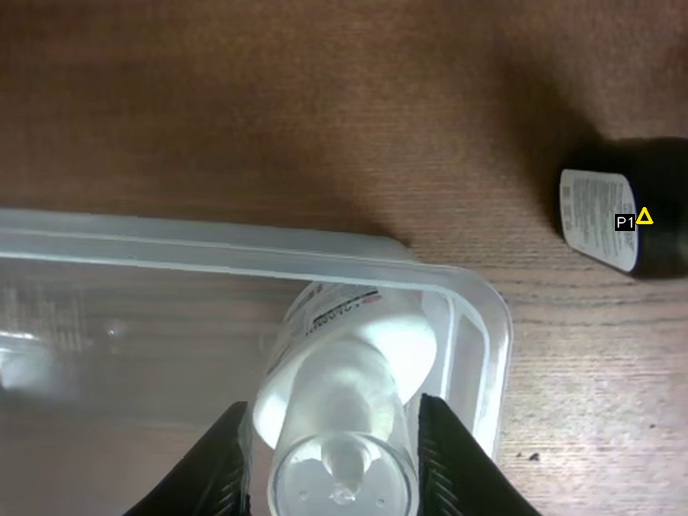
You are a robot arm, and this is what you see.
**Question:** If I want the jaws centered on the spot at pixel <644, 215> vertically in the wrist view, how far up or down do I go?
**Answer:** 2.1cm up.

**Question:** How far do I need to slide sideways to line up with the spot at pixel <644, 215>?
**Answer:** 10.6cm to the right.

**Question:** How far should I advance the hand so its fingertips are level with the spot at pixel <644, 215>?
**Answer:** 7.1cm.

